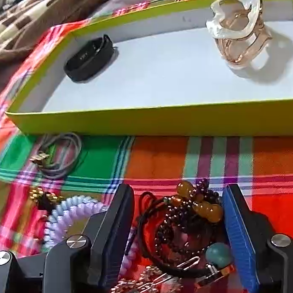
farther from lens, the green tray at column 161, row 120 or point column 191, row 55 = point column 191, row 55
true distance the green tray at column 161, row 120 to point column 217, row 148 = 40 mm
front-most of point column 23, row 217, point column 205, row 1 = point column 23, row 217
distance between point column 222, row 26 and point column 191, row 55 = 51 mm
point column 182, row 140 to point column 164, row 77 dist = 72 mm
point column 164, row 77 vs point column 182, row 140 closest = point column 182, row 140
